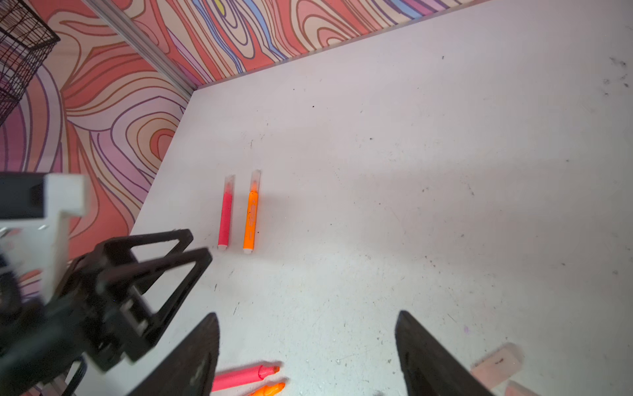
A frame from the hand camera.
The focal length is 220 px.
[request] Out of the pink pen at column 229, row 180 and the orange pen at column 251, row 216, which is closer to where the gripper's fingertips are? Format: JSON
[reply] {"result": "orange pen"}
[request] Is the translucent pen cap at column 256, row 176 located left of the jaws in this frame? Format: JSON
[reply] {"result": true}
